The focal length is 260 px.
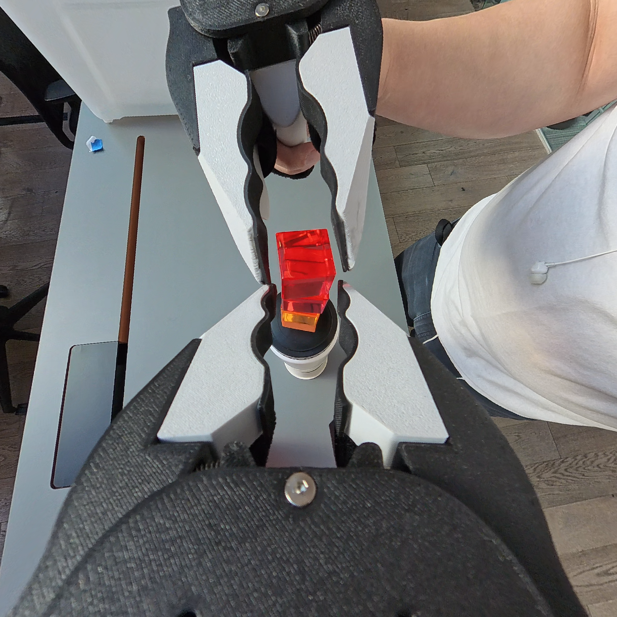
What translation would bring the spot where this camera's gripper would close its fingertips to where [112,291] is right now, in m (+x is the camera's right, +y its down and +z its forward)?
(-0.423, -0.023, 0.406)

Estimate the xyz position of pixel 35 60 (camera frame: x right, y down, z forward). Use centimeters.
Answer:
(-96.4, -87.5, 91.4)

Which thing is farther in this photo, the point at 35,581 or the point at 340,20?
the point at 340,20

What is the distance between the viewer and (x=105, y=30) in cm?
50.5

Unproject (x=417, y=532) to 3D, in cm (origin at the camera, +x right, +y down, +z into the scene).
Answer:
(1.9, 3.9, 4.5)

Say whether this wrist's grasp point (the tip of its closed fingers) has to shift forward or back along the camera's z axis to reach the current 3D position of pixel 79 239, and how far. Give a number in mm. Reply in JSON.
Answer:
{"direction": "forward", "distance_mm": 439}

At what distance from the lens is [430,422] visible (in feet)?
0.216

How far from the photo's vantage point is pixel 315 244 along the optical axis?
0.120 meters

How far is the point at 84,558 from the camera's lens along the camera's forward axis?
0.043 meters

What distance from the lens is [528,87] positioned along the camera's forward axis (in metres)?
0.244

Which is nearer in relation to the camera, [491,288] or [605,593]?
[491,288]

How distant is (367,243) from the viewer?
0.593 meters

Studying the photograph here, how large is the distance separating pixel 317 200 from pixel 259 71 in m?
0.509

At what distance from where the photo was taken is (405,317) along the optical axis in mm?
551

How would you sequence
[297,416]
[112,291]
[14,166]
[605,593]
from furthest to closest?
1. [14,166]
2. [605,593]
3. [112,291]
4. [297,416]

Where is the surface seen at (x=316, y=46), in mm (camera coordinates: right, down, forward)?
(3, -114, 113)

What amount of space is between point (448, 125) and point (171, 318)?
1.819 feet

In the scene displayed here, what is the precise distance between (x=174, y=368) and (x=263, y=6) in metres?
0.153

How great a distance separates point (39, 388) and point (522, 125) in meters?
0.862

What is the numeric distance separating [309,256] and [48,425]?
0.658 m

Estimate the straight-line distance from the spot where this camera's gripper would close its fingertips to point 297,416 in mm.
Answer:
407

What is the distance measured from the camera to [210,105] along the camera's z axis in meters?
0.116

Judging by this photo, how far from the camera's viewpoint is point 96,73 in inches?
22.48

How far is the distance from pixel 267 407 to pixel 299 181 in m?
0.656

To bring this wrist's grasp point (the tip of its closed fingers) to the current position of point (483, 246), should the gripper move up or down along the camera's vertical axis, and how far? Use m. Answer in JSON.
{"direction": "up", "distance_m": 0.061}

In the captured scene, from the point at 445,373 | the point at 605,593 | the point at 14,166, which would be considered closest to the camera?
the point at 445,373

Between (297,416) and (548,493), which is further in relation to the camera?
(548,493)
